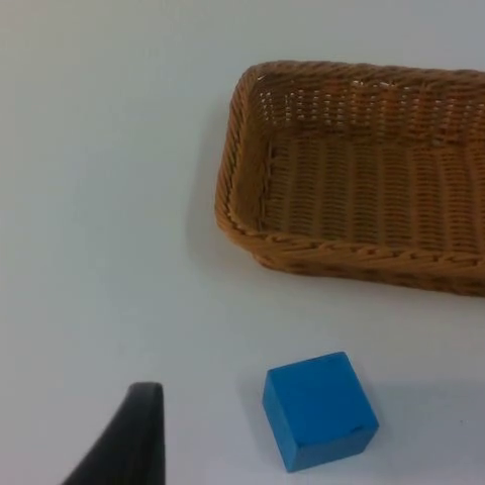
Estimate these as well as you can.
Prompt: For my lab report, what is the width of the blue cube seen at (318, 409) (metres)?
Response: ~0.06 metres

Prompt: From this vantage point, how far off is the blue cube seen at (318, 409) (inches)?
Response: ~14 inches

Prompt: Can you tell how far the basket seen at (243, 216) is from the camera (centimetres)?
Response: ~44 centimetres

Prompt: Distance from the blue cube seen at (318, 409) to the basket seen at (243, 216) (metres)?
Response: ~0.15 metres

